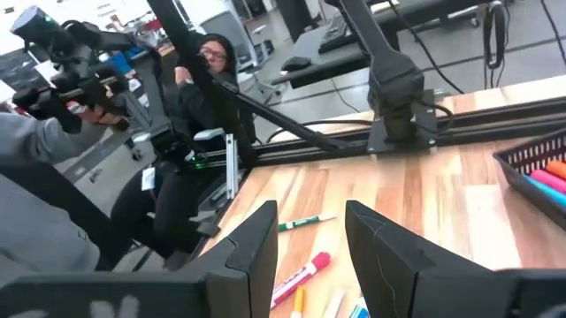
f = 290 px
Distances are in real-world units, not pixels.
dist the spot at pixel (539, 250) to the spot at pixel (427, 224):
119 millimetres
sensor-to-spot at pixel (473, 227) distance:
373 millimetres
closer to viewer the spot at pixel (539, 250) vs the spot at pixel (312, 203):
The spot at pixel (539, 250)
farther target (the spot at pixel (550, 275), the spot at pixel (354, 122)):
The spot at pixel (354, 122)
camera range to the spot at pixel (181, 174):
841 millimetres
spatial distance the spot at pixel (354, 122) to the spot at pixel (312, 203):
253 millimetres
